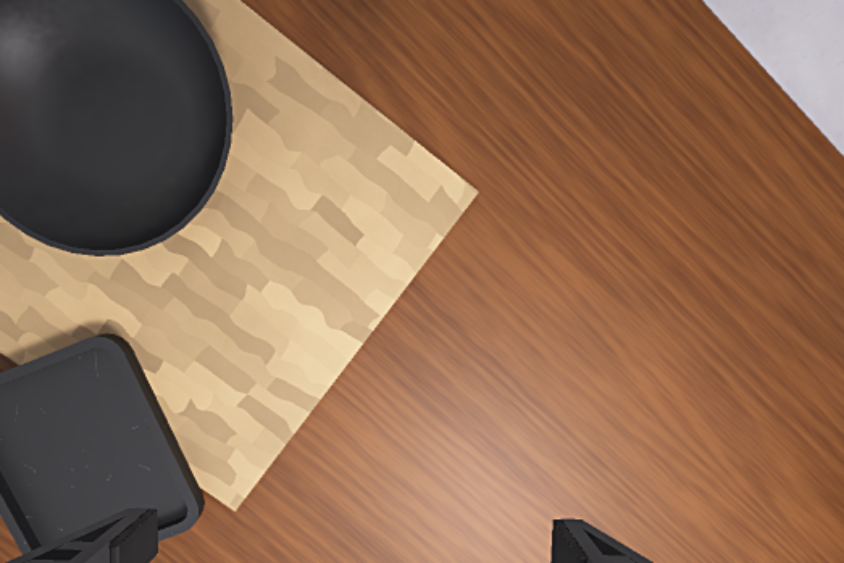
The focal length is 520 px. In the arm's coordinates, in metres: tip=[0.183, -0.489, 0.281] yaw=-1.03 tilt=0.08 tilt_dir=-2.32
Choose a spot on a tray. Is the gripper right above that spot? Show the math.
Tray: pixel (75, 444)
Where the gripper would land: (375, 363)
Gap right in the image ≈ -0.178 m
Gap up in the image ≈ -0.051 m
Image right, in the arm's axes = (cos(yaw), sin(yaw)) = (cos(-1.03), sin(-1.03)) = (0.515, -0.857)
Image up, in the arm's axes = (-sin(yaw), cos(yaw)) = (0.857, 0.515)
Move = gap right · image right + gap up · image up = -0.178 · (0.515, -0.857) + (-0.051) · (0.857, 0.515) = (-0.135, 0.126) m
Goal = tip + move = (0.183, -0.489) + (-0.135, 0.126) = (0.048, -0.363) m
Length of the move = √((-0.135)² + 0.126²) = 0.185 m
Lined up (within 0.02 m)? 0.185 ≥ 0.02, so no
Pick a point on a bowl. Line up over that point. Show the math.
Bowl: pixel (87, 105)
Where the gripper would land: (375, 363)
Gap right in the image ≈ -0.155 m
Gap up in the image ≈ 0.140 m
Image right, in the arm's axes = (cos(yaw), sin(yaw)) = (cos(-1.03), sin(-1.03)) = (0.515, -0.857)
Image up, in the arm's axes = (-sin(yaw), cos(yaw)) = (0.857, 0.515)
Move = gap right · image right + gap up · image up = -0.155 · (0.515, -0.857) + 0.140 · (0.857, 0.515) = (0.040, 0.205) m
Goal = tip + move = (0.183, -0.489) + (0.040, 0.205) = (0.223, -0.284) m
Length of the move = √(0.040² + 0.205²) = 0.209 m
Lined up to begin with (within 0.02 m)? 0.209 ≥ 0.02, so no
